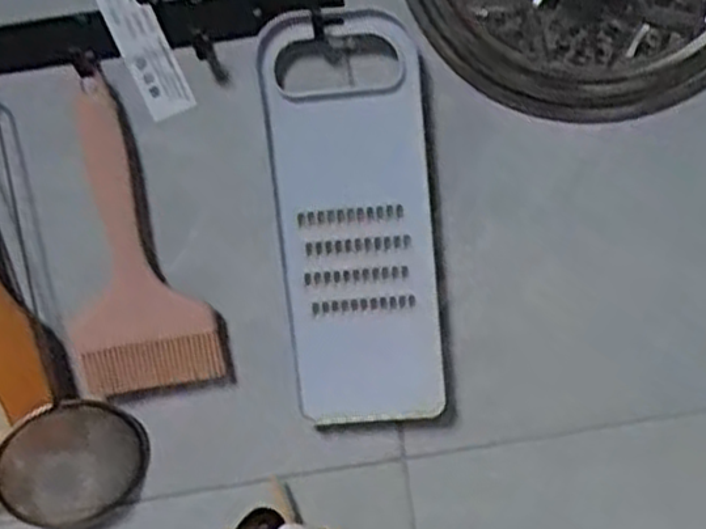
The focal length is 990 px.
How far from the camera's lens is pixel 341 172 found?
0.611 m

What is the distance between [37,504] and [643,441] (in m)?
0.427

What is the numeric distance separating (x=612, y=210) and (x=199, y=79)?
27.6 cm

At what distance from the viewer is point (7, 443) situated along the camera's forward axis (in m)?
0.629

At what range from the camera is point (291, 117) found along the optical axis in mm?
602

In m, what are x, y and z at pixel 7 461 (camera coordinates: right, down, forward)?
(-0.220, 0.126, 0.638)

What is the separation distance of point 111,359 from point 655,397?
1.242 feet

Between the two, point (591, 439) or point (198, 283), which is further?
point (591, 439)

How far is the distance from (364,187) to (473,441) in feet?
0.669

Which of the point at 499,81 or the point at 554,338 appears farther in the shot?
the point at 554,338

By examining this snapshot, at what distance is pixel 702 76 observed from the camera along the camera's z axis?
2.030ft

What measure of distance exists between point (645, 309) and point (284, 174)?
0.266m

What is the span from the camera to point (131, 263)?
0.634 m

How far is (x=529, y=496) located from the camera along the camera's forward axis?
716 millimetres

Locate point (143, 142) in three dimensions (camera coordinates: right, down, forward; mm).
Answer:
(-128, -75, 611)

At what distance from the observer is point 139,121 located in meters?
0.608

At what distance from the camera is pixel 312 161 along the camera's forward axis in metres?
0.610

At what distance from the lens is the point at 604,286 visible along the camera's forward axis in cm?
66.2

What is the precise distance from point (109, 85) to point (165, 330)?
16.5 centimetres

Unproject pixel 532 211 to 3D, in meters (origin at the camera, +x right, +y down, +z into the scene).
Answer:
(0.114, -0.034, 0.624)
